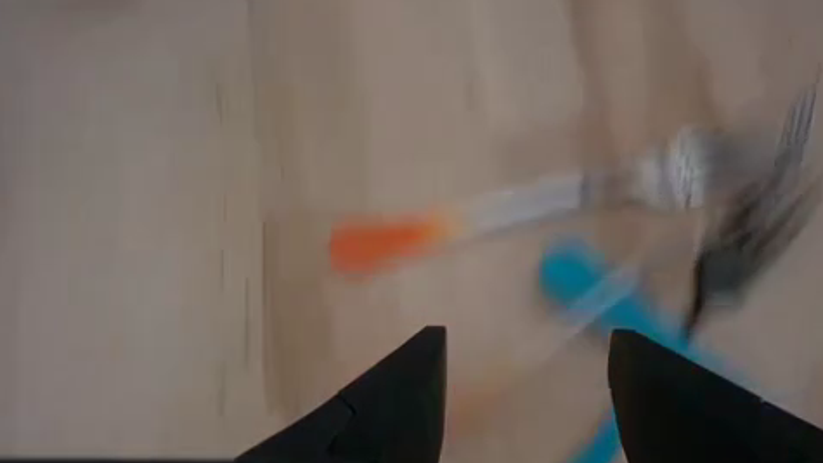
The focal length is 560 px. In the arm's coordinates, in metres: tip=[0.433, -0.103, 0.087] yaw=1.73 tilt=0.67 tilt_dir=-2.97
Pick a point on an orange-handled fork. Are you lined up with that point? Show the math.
Orange-handled fork: pixel (447, 229)
Spot straight below the gripper: (521, 400)
Gap right in the picture ~ -0.027 m
Gap up in the picture ~ 0.062 m
Picture right, in the arm's axes = (cos(yaw), sin(yaw)) = (cos(1.73), sin(1.73)) = (-0.159, 0.987)
Picture up, in the arm's axes = (-sin(yaw), cos(yaw)) = (-0.987, -0.159)
Move = gap right * picture right + gap up * picture up = -0.027 * (-0.159, 0.987) + 0.062 * (-0.987, -0.159) = (-0.057, -0.037) m
Target = tip + move = (0.433, -0.103) + (-0.057, -0.037) = (0.376, -0.140) m
Distance to move = sqrt((-0.057)**2 + (-0.037)**2) = 0.068 m
Lined up (within 0.02 m)? 0.068 >= 0.02, so no
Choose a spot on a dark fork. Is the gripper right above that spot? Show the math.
Dark fork: pixel (752, 221)
Spot straight below the gripper: (521, 400)
Gap right in the picture ~ 0.088 m
Gap up in the picture ~ 0.065 m
Picture right, in the arm's axes = (cos(yaw), sin(yaw)) = (cos(1.73), sin(1.73)) = (-0.159, 0.987)
Picture up, in the arm's axes = (-sin(yaw), cos(yaw)) = (-0.987, -0.159)
Move = gap right * picture right + gap up * picture up = 0.088 * (-0.159, 0.987) + 0.065 * (-0.987, -0.159) = (-0.078, 0.077) m
Target = tip + move = (0.433, -0.103) + (-0.078, 0.077) = (0.355, -0.026) m
Distance to move = sqrt((-0.078)**2 + 0.077**2) = 0.110 m
Lined up (within 0.02 m)? 0.110 >= 0.02, so no
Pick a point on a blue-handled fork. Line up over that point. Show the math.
Blue-handled fork: pixel (574, 274)
Spot straight below the gripper: (521, 400)
Gap right in the picture ~ 0.020 m
Gap up in the picture ~ 0.044 m
Picture right, in the arm's axes = (cos(yaw), sin(yaw)) = (cos(1.73), sin(1.73)) = (-0.159, 0.987)
Picture up, in the arm's axes = (-sin(yaw), cos(yaw)) = (-0.987, -0.159)
Move = gap right * picture right + gap up * picture up = 0.020 * (-0.159, 0.987) + 0.044 * (-0.987, -0.159) = (-0.047, 0.013) m
Target = tip + move = (0.433, -0.103) + (-0.047, 0.013) = (0.386, -0.090) m
Distance to move = sqrt((-0.047)**2 + 0.013**2) = 0.049 m
Lined up to begin with (within 0.02 m)? 0.049 >= 0.02, so no
